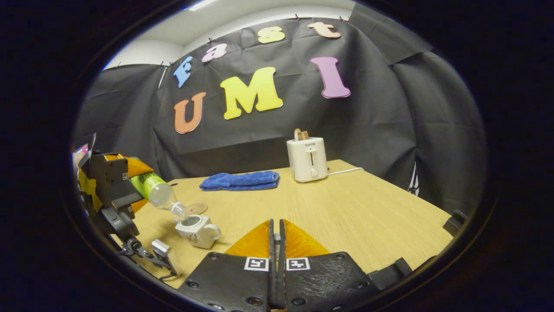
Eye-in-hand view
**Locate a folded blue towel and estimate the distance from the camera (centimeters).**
(x=239, y=180), 50.6 cm

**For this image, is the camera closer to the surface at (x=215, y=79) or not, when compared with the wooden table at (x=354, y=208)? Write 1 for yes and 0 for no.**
0

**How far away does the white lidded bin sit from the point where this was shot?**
There isn't a white lidded bin in this view.

